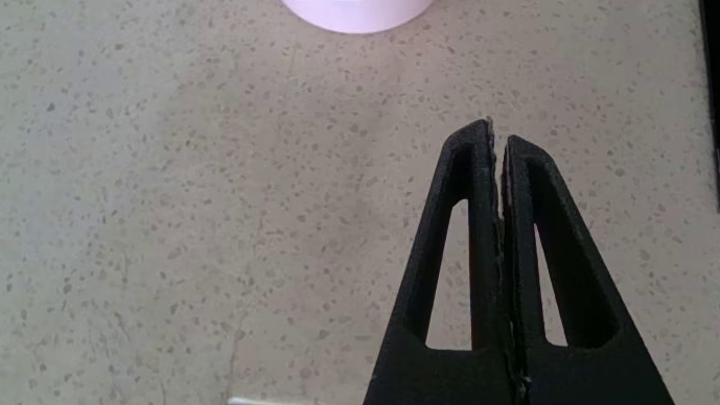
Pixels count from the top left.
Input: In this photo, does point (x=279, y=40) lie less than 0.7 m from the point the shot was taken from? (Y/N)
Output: Y
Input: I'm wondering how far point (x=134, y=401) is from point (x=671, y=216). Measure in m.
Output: Roughly 0.25 m
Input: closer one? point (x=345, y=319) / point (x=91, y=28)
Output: Point (x=345, y=319)
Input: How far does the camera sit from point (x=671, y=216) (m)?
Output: Roughly 0.30 m
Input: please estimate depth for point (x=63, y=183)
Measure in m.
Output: Roughly 0.33 m
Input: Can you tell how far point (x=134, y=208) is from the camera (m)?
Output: Roughly 0.32 m
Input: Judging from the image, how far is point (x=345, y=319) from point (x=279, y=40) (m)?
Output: Roughly 0.15 m
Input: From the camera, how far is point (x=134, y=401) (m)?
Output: Roughly 0.29 m
